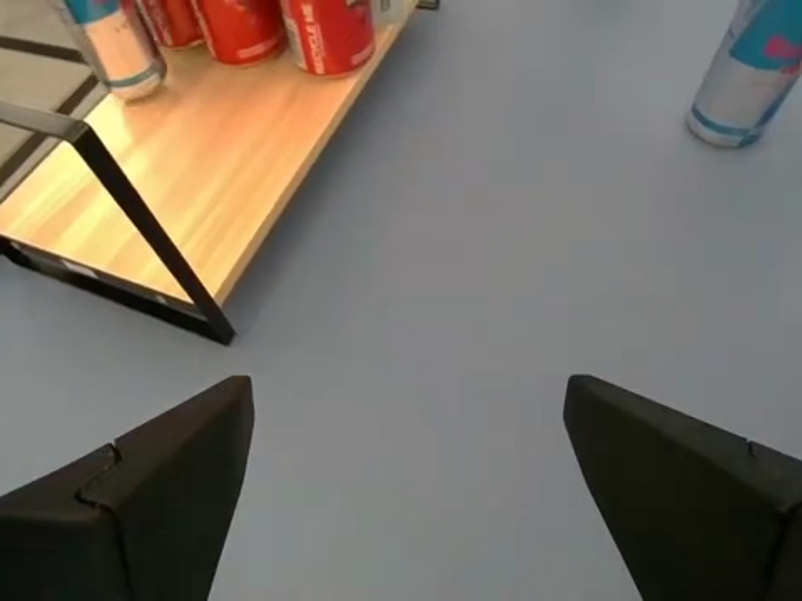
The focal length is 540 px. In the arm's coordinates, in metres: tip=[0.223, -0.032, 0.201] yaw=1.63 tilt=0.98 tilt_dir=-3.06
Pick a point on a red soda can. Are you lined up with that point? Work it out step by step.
Red soda can: at (171, 25)
Going straight down, the gripper lands at: (391, 577)
Offset right in the image ≈ -0.164 m
Offset up in the image ≈ 0.381 m
Image right, in the arm's axes = (cos(yaw), sin(yaw)) = (cos(1.63), sin(1.63)) = (-0.059, 0.998)
Image up, in the arm's axes = (-sin(yaw), cos(yaw)) = (-0.998, -0.059)
Move = offset right × image right + offset up × image up = -0.164 × (-0.059, 0.998) + 0.381 × (-0.998, -0.059) = (-0.371, -0.186) m
Goal = tip + move = (0.223, -0.032) + (-0.371, -0.186) = (-0.148, -0.218) m
Distance to move = √((-0.371)² + (-0.186)²) = 0.415 m
Lined up (within 0.02 m)? 0.415 ≥ 0.02, so no
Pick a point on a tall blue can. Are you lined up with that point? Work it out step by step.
Tall blue can: at (779, 27)
Going straight down, the gripper lands at: (391, 577)
Offset right in the image ≈ 0.235 m
Offset up in the image ≈ 0.271 m
Image right, in the arm's axes = (cos(yaw), sin(yaw)) = (cos(1.63), sin(1.63)) = (-0.059, 0.998)
Image up, in the arm's axes = (-sin(yaw), cos(yaw)) = (-0.998, -0.059)
Move = offset right × image right + offset up × image up = 0.235 × (-0.059, 0.998) + 0.271 × (-0.998, -0.059) = (-0.284, 0.219) m
Goal = tip + move = (0.223, -0.032) + (-0.284, 0.219) = (-0.061, 0.187) m
Distance to move = √((-0.284)² + 0.219²) = 0.359 m
Lined up (within 0.02 m)? 0.359 ≥ 0.02, so no
